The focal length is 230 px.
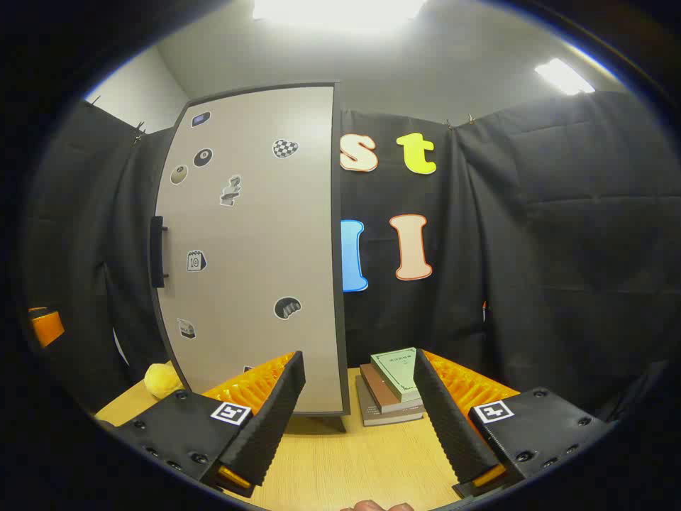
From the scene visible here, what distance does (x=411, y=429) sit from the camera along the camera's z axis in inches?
18.16

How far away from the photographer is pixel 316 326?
1.206 feet

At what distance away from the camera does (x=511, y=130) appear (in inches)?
22.89

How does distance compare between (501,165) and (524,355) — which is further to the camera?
(501,165)

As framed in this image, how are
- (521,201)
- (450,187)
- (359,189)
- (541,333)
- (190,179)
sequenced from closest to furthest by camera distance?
(190,179), (541,333), (521,201), (450,187), (359,189)

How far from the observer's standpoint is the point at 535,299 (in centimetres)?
54.8

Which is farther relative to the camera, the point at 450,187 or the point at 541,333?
the point at 450,187

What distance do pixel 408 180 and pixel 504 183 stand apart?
1.721 ft

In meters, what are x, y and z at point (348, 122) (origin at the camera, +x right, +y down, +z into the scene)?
(0.029, -0.834, 1.049)

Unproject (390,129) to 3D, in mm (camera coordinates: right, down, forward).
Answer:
(266, -809, 1070)

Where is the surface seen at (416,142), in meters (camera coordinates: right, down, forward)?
(0.405, -0.712, 1.050)

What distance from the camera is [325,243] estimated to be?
360 millimetres

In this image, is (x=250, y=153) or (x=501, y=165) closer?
(x=250, y=153)

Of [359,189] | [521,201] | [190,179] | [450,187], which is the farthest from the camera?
[359,189]

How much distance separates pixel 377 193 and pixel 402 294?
1.918 feet

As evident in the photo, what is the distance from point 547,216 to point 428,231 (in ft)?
1.857

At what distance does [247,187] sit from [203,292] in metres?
0.222

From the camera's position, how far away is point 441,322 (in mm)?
867

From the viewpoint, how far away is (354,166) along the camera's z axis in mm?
1074

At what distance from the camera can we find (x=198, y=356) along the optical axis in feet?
1.179

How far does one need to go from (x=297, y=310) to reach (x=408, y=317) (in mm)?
790

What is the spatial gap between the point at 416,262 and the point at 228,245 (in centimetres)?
86.1

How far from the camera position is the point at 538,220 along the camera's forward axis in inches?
21.49
